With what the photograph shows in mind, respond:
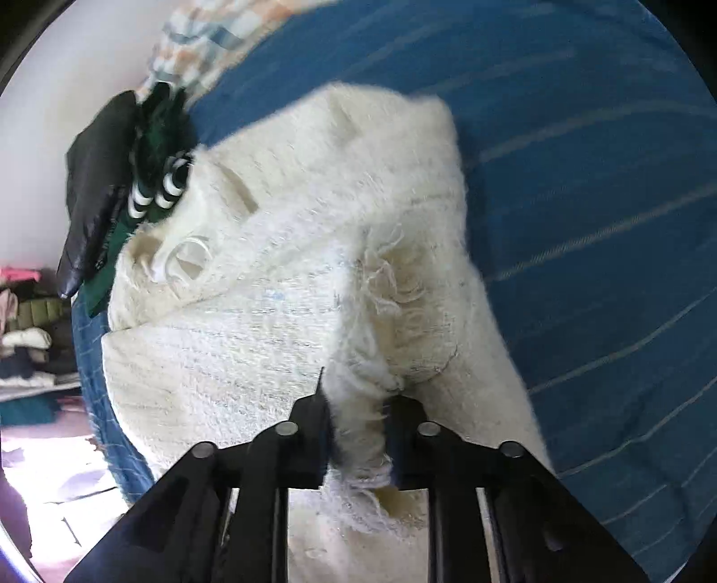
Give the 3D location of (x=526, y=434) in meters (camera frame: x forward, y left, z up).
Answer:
(0.098, -0.077, -0.058)

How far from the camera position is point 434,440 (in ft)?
0.24

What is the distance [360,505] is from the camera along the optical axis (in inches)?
3.64

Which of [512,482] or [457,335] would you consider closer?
[512,482]

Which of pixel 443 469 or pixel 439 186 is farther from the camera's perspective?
pixel 439 186

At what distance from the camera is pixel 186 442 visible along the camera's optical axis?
151mm

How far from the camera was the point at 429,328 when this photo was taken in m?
0.11

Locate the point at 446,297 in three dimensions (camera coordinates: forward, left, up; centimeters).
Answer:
(11.1, -3.8, 0.3)

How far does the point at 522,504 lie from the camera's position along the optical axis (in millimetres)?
46

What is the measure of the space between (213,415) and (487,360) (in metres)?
0.15

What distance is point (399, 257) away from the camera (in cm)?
11.4

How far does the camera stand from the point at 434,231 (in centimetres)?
11.8

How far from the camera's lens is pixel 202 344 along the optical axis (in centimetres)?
15.7

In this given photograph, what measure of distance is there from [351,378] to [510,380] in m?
0.07

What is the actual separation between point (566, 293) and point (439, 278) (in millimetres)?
74

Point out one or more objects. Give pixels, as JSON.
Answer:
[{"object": "shiny black jacket", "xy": [93, 179]}, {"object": "blue striped cover", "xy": [582, 179]}, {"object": "checked cloth", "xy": [201, 35]}]

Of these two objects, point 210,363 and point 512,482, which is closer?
point 512,482

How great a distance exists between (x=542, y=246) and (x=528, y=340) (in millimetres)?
49
